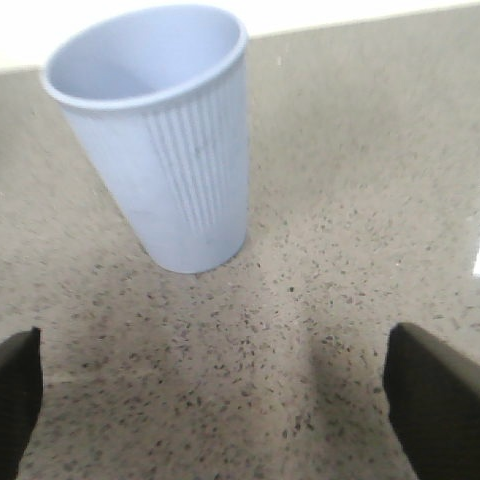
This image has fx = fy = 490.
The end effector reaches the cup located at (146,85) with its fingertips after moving 0.032 meters left, 0.053 meters up and 0.145 meters forward.
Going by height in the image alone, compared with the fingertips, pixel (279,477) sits lower.
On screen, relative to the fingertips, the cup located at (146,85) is higher.
